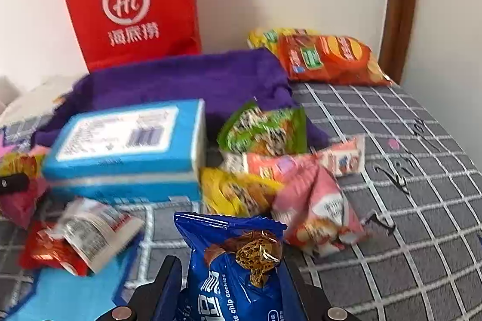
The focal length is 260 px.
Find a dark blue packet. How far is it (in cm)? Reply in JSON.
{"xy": [230, 300], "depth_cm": 10.9}
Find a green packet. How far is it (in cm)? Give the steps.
Position in the image: (251, 131)
Endpoints: (224, 125), (305, 131)
Span in pixels = √((305 - 224)² + (131 - 125)²) = 81 px
True span ≈ 7.5 cm
Distance from the camera = focal length × true span / span in pixels = 260 × 7.5 / 81 = 24.1 cm
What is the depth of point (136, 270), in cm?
19.3
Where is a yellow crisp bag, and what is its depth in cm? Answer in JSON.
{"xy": [240, 195], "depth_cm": 16.5}
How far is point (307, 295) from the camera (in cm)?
8.6
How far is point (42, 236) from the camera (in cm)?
19.2
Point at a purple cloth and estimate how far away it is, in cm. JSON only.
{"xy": [230, 78], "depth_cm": 39.1}
